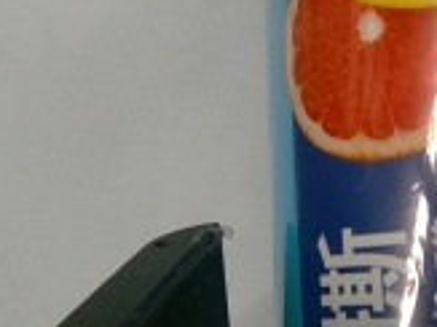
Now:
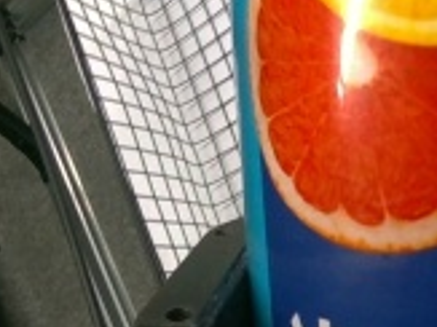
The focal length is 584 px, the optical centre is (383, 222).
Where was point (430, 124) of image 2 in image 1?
moved
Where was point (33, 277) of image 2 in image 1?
out of view
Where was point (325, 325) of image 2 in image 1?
moved
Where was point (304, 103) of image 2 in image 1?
moved
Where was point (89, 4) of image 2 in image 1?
out of view
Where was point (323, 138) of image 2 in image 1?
moved
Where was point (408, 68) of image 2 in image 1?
moved
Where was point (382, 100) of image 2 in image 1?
moved
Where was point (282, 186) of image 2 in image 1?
moved
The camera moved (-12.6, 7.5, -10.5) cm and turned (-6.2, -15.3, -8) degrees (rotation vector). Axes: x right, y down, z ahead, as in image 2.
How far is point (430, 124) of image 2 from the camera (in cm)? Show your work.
Match in image 1: it moved, so can't triangulate
Estimated depth ≈ 5.9 cm
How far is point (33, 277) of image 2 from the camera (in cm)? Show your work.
Match in image 1: out of view, so can't triangulate
Estimated depth ≈ 127.2 cm
